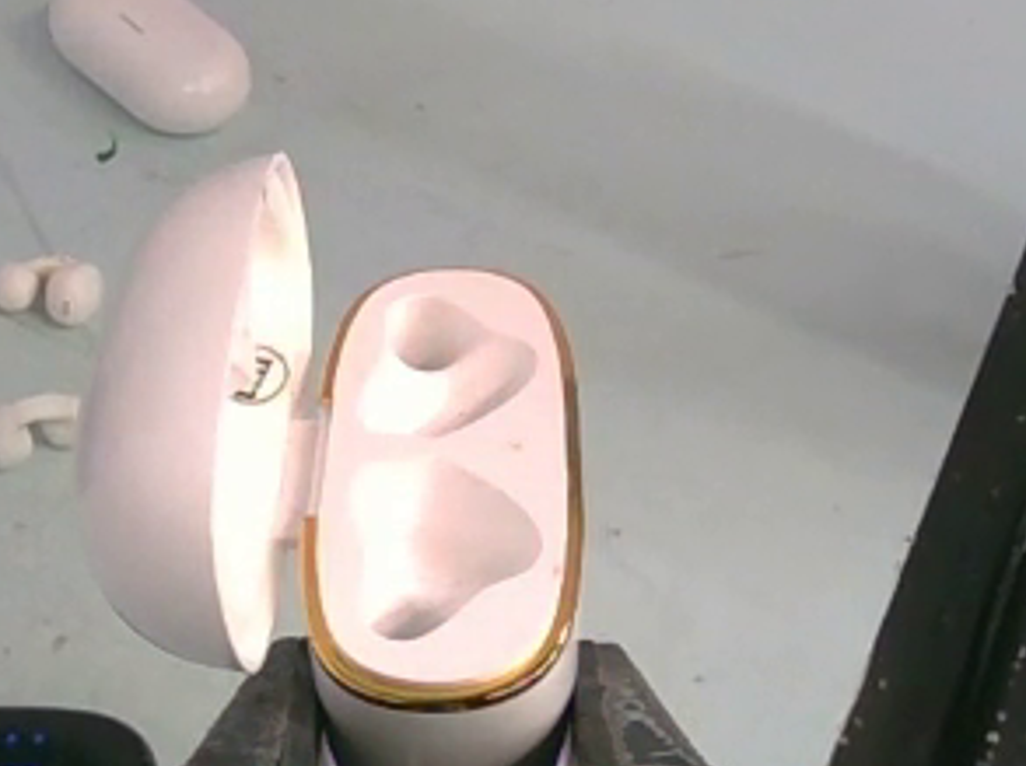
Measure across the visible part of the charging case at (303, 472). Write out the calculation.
Physical size ≈ 4.1 cm
Opposite edges: (99, 366), (571, 612)
Size in pixels = √((571 - 99)² + (612 - 366)²) = 532 px
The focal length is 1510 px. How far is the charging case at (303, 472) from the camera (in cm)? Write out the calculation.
Depth = focal length · physical size / size in pixels = 1510 · 4.1 / 532 = 11.6 cm
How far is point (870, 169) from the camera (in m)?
0.50
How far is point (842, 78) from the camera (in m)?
0.53
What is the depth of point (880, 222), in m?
0.48
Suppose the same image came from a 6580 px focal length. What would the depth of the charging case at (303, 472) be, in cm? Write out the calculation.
Depth = focal length · physical size / size in pixels = 6580 · 4.1 / 532 = 50.7 cm
